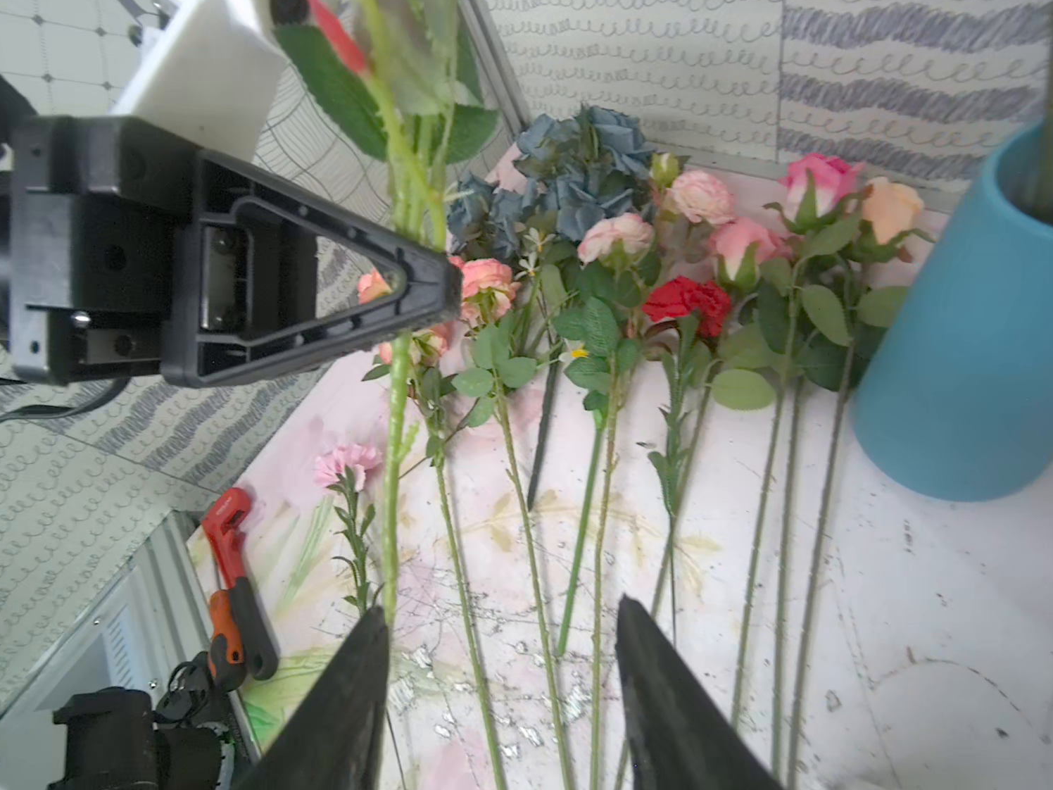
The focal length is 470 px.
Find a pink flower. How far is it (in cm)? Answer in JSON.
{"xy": [626, 229], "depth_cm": 44.0}
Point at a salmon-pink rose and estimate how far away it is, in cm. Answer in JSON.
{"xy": [894, 205], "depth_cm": 36.3}
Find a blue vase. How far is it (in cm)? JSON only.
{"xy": [1039, 313], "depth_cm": 18.2}
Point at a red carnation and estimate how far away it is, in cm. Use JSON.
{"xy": [683, 296], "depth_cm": 39.1}
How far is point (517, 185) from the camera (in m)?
0.652
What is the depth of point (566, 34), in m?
0.574
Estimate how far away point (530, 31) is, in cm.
61.0
